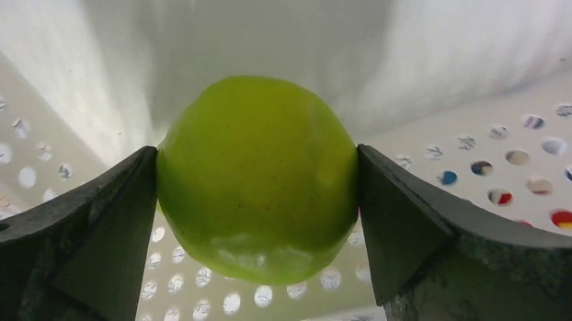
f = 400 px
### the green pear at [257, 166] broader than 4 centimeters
yes

